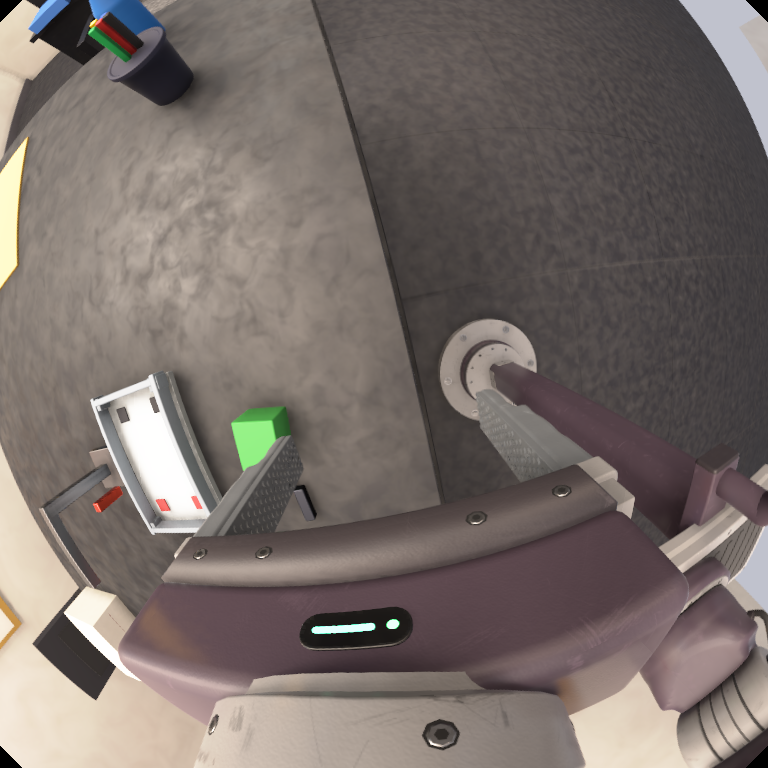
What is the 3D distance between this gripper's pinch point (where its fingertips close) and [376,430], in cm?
18.3

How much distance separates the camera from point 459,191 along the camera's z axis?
0.948 meters

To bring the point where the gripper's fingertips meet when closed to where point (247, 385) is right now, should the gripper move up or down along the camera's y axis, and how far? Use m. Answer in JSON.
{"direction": "up", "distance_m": 0.027}

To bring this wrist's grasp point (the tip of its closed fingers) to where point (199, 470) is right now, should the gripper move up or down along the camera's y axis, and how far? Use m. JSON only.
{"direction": "down", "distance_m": 0.084}

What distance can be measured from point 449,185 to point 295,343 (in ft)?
3.091

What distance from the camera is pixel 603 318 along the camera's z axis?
104.5cm

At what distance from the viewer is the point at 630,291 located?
1.014 m

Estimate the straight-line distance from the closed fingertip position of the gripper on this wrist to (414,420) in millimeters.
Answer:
181

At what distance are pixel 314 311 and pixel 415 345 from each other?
772 millimetres

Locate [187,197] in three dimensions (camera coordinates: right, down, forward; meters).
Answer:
(-0.245, -0.232, 0.296)

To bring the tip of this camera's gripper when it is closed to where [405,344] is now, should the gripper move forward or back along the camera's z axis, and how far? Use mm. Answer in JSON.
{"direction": "forward", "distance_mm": 157}

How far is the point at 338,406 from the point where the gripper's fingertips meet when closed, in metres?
0.182

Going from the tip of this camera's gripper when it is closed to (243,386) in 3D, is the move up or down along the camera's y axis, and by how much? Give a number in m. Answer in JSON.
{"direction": "up", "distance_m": 0.026}

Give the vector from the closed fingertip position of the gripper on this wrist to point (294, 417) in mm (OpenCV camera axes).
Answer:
(-106, 10, 178)

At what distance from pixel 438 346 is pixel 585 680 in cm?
107.9

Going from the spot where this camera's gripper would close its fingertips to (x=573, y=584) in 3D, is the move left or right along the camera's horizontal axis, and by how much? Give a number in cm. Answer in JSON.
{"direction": "right", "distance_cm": 2.9}

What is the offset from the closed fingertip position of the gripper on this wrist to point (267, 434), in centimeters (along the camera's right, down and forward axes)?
(-12.2, 2.4, 12.9)

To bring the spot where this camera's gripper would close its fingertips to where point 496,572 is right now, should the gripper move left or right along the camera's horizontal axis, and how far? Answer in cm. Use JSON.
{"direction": "right", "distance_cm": 1.8}

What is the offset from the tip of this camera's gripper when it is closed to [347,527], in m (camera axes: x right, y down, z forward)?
(-0.010, 0.006, -0.113)

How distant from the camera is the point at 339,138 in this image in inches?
11.17
